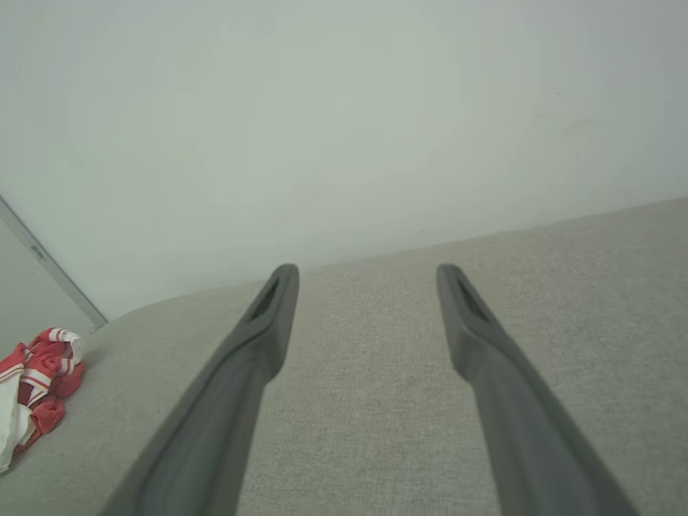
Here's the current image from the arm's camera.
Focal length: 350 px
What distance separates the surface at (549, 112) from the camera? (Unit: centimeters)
48.8 centimeters
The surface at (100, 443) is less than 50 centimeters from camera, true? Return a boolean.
true
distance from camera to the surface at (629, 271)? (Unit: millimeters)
294 millimeters
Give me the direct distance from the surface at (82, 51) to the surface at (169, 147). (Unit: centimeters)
22.3 centimeters
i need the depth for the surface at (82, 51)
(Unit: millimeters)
645 millimeters
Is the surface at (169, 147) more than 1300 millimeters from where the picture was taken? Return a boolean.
false
